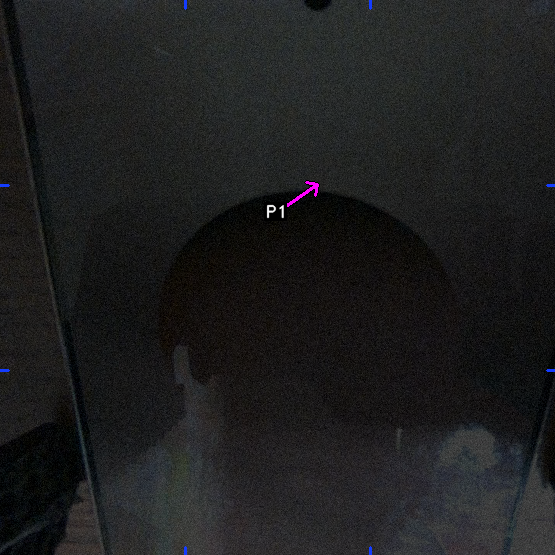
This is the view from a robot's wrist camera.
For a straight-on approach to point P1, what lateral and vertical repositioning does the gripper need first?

Just 0 millimeters to the right and 54 millimeters up.

